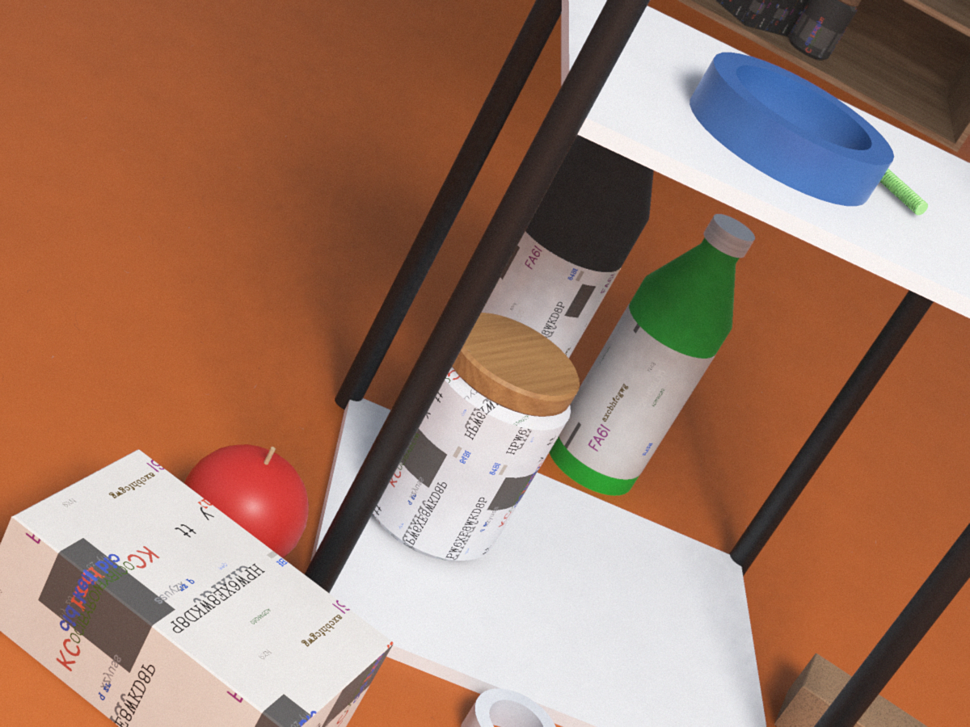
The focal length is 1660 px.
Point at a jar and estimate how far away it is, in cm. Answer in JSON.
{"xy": [480, 442], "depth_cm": 91.4}
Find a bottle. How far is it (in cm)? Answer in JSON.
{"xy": [652, 363], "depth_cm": 107.4}
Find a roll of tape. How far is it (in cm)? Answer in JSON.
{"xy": [785, 140], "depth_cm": 77.4}
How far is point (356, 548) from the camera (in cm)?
93.6
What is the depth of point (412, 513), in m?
0.943
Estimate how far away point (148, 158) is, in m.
1.226
